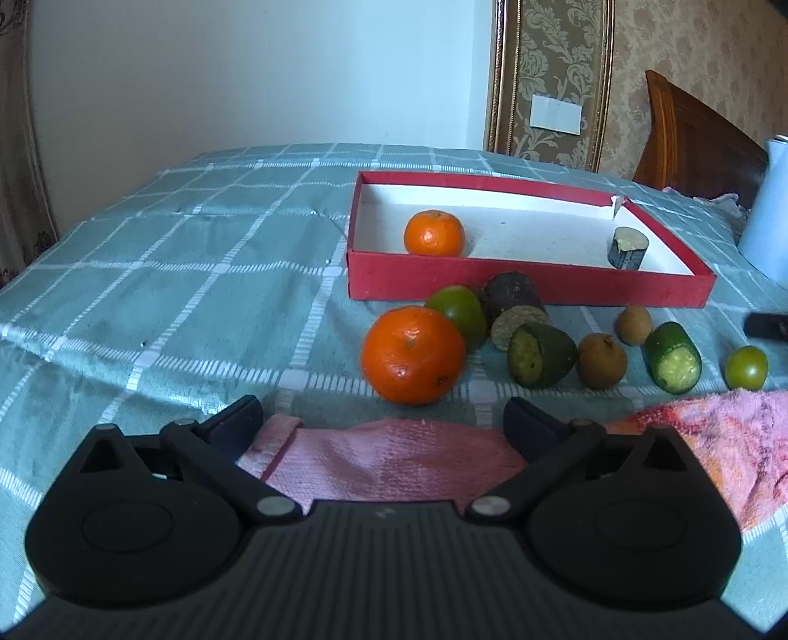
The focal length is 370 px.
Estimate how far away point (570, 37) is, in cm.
66.8
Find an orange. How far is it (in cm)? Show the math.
Position in the image: (411, 349)
Edge pixels: (361, 348), (464, 362)
Apparent size = sqrt((464 - 361)**2 + (362 - 348)**2) = 104 px
Actual size ~ 4.3 cm
Depth = focal length * actual size / apparent size = 370 * 4.3 / 104 = 15.3 cm
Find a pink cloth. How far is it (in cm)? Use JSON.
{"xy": [387, 461], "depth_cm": 11.8}
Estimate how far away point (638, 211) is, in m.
0.337
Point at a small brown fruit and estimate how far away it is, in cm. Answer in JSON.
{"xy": [600, 356], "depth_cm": 15.8}
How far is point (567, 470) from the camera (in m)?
0.071
